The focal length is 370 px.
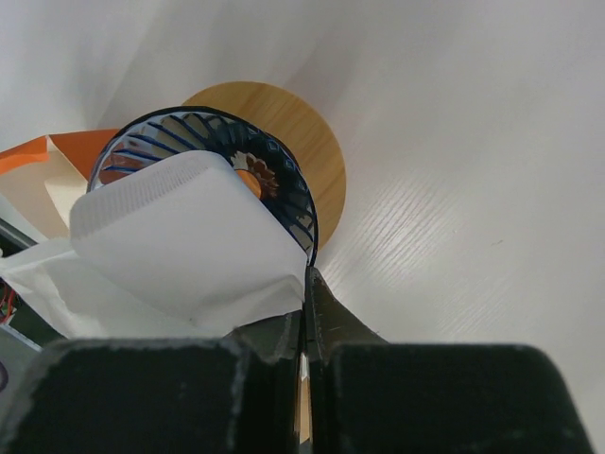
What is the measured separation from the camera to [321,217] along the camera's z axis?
0.739ft

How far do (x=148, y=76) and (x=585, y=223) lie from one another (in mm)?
436

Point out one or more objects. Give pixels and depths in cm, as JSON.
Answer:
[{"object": "filter", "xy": [184, 241], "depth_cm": 11.6}]

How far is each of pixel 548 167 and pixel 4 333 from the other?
65.0 cm

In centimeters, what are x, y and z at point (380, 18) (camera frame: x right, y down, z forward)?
(6.2, -17.8, 31.0)

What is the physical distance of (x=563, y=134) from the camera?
324 millimetres

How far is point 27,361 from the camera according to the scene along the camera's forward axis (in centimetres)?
47.5

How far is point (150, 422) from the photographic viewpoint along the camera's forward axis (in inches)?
1.15

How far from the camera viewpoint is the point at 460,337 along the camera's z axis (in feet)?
1.313

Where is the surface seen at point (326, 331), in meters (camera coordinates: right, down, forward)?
(0.004, 0.022, 0.080)

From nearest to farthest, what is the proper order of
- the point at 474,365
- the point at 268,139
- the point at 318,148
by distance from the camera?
the point at 474,365 → the point at 268,139 → the point at 318,148

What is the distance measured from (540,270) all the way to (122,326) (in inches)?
15.07

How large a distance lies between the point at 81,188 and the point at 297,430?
262 mm

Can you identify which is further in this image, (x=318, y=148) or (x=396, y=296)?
(x=396, y=296)

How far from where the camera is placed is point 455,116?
32.9 centimetres

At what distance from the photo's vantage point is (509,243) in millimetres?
361

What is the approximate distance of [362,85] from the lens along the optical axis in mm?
329

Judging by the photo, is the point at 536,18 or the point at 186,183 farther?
the point at 536,18
